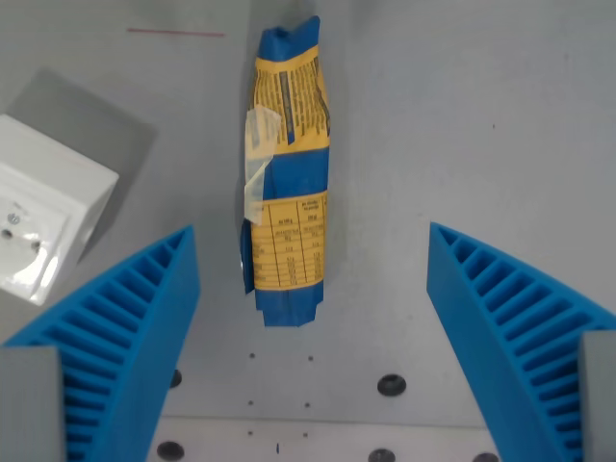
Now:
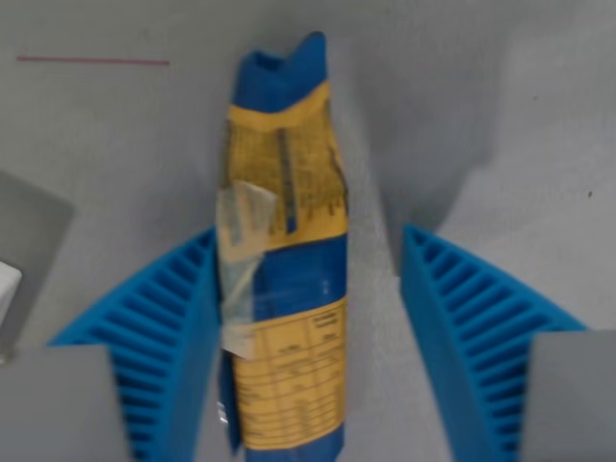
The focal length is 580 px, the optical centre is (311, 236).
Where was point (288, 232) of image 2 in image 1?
[289, 142]
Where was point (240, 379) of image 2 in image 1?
[254, 240]
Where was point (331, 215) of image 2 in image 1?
[318, 133]
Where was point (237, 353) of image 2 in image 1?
[251, 220]
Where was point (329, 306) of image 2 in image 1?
[313, 195]
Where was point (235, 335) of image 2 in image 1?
[251, 208]
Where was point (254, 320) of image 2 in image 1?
[264, 198]
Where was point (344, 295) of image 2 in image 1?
[325, 189]
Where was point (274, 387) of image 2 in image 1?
[274, 246]
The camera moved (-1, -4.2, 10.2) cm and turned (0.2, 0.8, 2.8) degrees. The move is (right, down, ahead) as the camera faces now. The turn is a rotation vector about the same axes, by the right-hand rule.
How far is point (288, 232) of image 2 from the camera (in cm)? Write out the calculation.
Match in image 1: (289, 142)
Lens distortion: small
Corrected for the turn = (289, 142) rotated by (-0.2, -0.8, -2.8) degrees = (276, 145)
Disparity in y = 145 − 232 = -87 px
Pixels from centre = 145 − 236 = -91 px
Depth = (focal length × move down − pixels from centre × move ahead) ÷ disparity = (580 × (-4.2) − (-91) × 10.2) ÷ (-87) = (-2436 − (-928.2)) ÷ (-87) = -1507.8 ÷ (-87) = 17.3 cm
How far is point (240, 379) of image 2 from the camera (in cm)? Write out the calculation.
Match in image 1: (254, 240)
Lens distortion: small
Corrected for the turn = (254, 240) rotated by (-0.2, -0.8, -2.8) degrees = (246, 245)
Disparity in y = 245 − 379 = -134 px
Pixels from centre = 245 − 236 = 9 px
Depth = (focal length × move down − pixels from centre × move ahead) ÷ disparity = (580 × (-4.2) − 9 × 10.2) ÷ (-134) = (-2436 − 91.8) ÷ (-134) = -2527.8 ÷ (-134) = 18.9 cm
